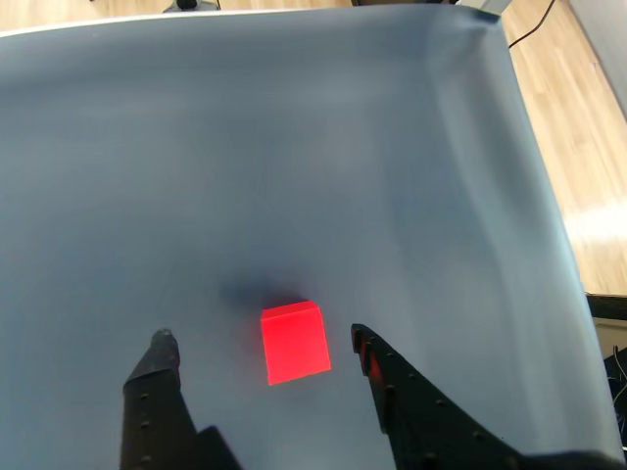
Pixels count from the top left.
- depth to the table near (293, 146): 179 mm
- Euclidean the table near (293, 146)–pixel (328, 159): 28 mm
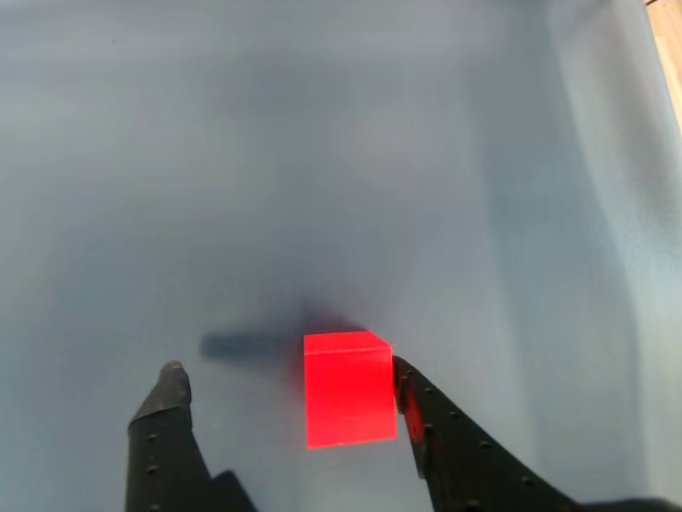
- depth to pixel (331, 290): 144 mm
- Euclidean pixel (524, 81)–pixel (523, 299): 123 mm
